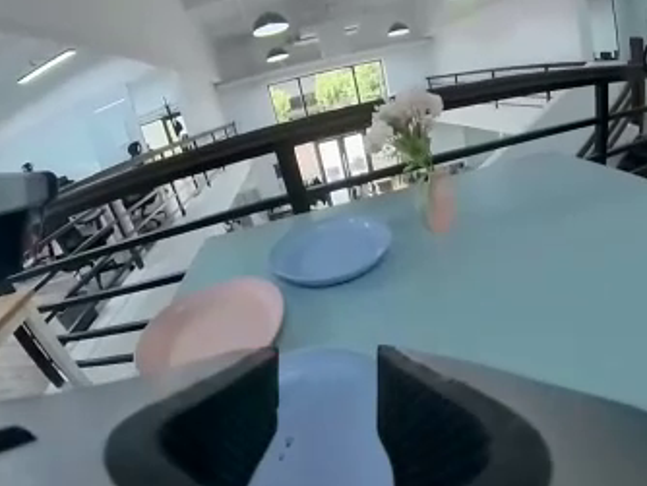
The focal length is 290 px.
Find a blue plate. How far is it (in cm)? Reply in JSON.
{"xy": [332, 252], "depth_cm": 59.5}
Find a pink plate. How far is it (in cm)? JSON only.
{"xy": [237, 314], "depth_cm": 47.9}
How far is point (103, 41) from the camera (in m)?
2.315
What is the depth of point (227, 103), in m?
6.249
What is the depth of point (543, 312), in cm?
32.8
